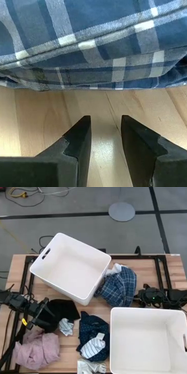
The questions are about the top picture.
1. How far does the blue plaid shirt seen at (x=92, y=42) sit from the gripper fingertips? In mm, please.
60
